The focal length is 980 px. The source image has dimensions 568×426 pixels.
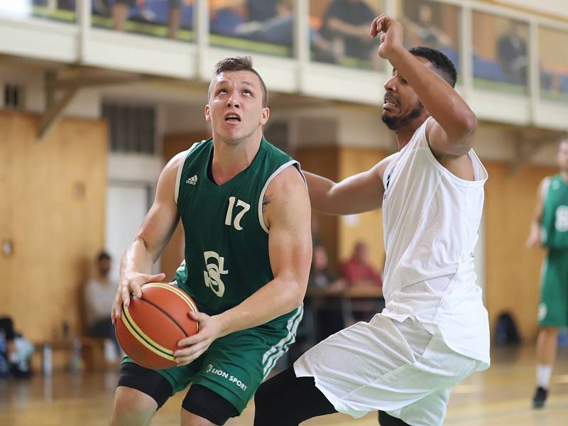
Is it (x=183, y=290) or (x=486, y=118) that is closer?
(x=183, y=290)

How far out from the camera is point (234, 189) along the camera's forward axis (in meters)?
3.74

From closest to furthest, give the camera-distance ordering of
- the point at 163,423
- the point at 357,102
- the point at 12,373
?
the point at 163,423, the point at 12,373, the point at 357,102

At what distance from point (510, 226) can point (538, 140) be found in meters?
1.58

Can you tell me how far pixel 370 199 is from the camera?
429 cm

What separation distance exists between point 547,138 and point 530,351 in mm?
4184

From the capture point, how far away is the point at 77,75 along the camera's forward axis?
11312mm

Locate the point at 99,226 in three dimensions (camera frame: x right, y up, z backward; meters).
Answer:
(-2.28, -0.16, -12.11)

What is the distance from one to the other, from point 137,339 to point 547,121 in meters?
12.8

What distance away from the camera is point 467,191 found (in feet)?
11.9

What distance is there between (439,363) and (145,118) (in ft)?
34.5

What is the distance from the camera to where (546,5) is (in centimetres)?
1728

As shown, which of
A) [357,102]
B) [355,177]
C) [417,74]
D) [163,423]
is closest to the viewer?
[417,74]

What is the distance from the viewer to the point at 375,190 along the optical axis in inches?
167

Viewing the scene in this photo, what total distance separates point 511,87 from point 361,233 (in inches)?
124

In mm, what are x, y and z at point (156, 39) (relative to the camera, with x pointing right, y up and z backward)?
(-1396, 1901, -10695)

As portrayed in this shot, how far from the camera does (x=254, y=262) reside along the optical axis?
376 cm

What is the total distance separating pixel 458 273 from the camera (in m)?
3.63

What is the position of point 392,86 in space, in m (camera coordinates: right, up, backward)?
(0.43, 0.49, -3.83)

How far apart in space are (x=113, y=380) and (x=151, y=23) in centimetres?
388

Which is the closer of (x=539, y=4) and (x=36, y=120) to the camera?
(x=36, y=120)

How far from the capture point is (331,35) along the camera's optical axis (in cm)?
1253

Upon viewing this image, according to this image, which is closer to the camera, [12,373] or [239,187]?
[239,187]
